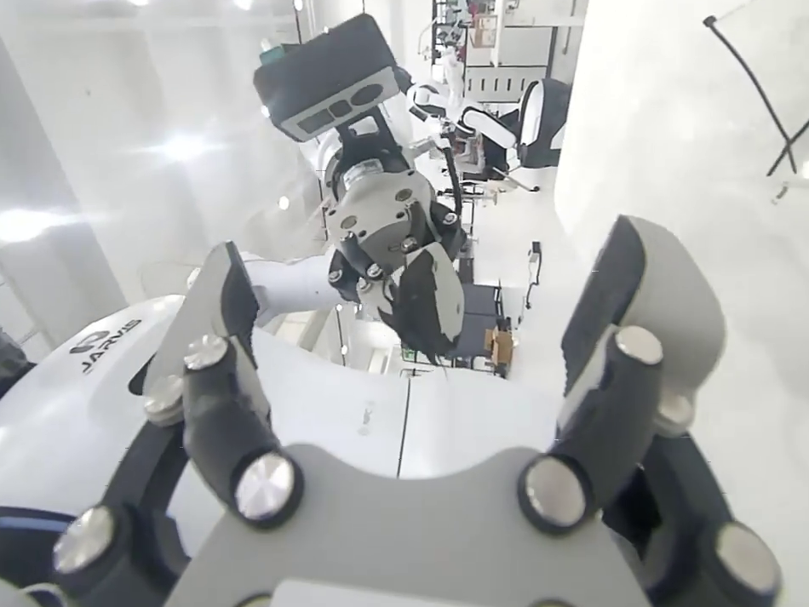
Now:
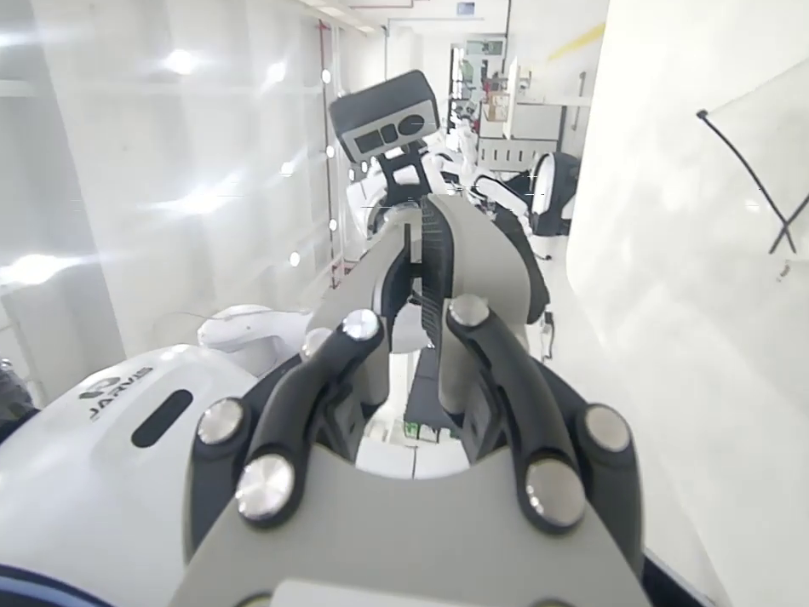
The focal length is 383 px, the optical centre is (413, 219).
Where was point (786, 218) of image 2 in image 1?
[790, 136]
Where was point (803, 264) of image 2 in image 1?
[803, 185]
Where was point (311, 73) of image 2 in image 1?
[281, 0]
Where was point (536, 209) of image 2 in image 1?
[524, 140]
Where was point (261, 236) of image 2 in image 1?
[246, 181]
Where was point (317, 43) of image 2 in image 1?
out of view
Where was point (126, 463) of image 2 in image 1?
[126, 410]
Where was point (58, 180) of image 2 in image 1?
[22, 131]
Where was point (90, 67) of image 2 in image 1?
[33, 1]
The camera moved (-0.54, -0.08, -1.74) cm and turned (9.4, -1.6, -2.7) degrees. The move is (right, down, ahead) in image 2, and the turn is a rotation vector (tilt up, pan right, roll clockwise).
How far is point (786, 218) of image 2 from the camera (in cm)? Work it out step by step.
Match in image 1: (790, 136)
Lens distortion: small
Without the rotation = (790, 136) rotated by (-9.4, 1.6, 2.7) degrees = (807, 217)
Shift in x = 807 − 786 = 21 px
Pixels from centre = 807 − 413 = 394 px
Depth = (focal length × move right − pixels from centre × move ahead) / shift = (383 × (-0.54) − 394 × (-1.74)) / 21 = (-206.82 − (-685.56)) / 21 = 478.74 / 21 = 22.8 cm
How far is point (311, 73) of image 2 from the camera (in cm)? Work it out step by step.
Match in image 1: (281, 0)
Lens distortion: small
Without the rotation = (281, 0) rotated by (-9.4, 1.6, 2.7) degrees = (310, 73)
Shift in x = 310 − 311 = -1 px, too small to triangulate
Depth by eye ≈ 1029.1 cm
